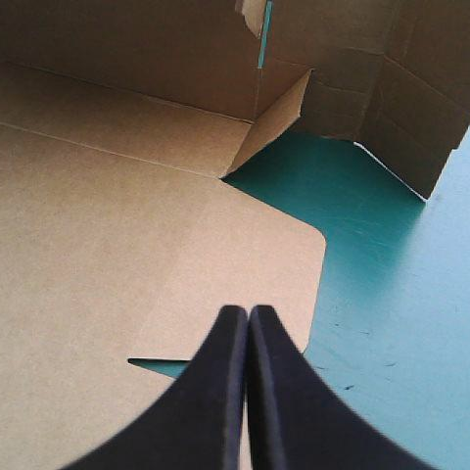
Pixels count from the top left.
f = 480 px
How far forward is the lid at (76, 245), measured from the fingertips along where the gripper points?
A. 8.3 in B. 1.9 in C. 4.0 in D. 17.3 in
A. 8.3 in
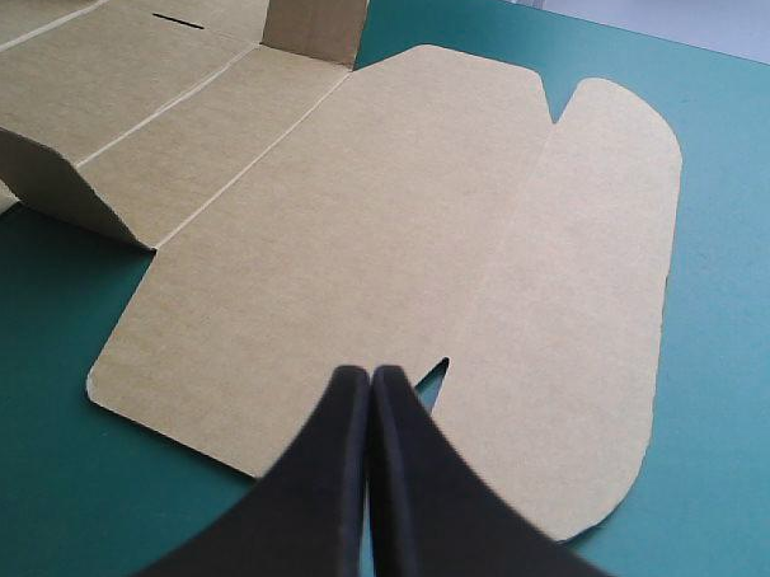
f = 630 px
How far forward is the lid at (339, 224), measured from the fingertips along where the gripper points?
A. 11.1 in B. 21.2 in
A. 11.1 in
